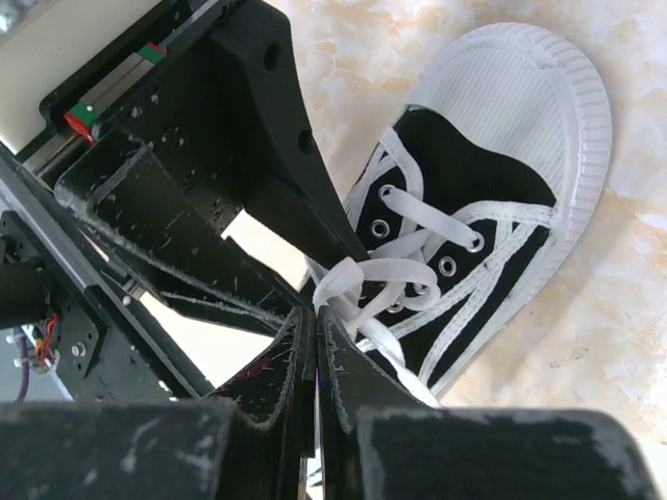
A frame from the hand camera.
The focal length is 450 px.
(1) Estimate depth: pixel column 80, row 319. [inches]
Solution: Pixel column 80, row 319 sits about 16.2 inches away.
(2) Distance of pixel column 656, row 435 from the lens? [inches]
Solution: I'd say 7.7 inches.
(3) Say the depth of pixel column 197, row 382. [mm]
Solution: 357 millimetres, roughly.
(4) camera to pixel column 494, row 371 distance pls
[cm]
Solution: It's 23.1 centimetres away.
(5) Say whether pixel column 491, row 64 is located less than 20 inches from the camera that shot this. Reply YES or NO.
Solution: YES.
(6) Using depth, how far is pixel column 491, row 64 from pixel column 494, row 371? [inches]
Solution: Looks like 5.8 inches.
